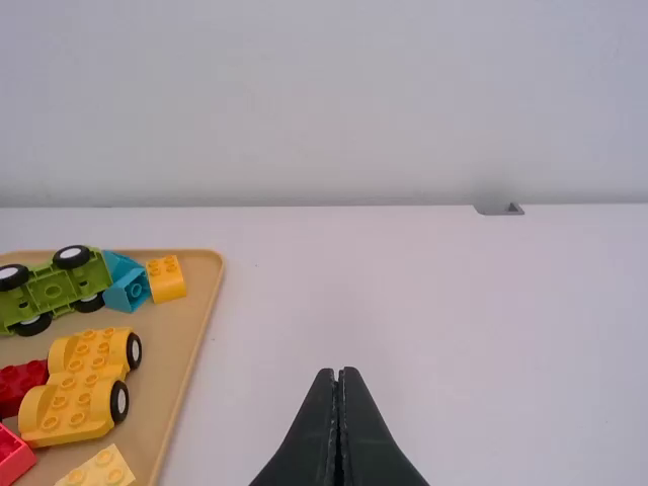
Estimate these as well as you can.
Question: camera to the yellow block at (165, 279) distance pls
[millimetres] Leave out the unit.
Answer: 386

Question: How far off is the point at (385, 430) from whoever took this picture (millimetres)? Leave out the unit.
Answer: 63

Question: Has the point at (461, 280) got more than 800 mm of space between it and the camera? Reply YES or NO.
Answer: NO

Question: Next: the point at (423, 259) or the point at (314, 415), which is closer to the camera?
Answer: point at (314, 415)

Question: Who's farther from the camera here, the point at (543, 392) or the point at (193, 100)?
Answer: point at (193, 100)

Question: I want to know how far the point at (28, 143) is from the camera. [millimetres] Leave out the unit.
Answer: 529

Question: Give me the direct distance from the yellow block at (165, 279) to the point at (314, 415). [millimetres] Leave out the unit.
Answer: 356

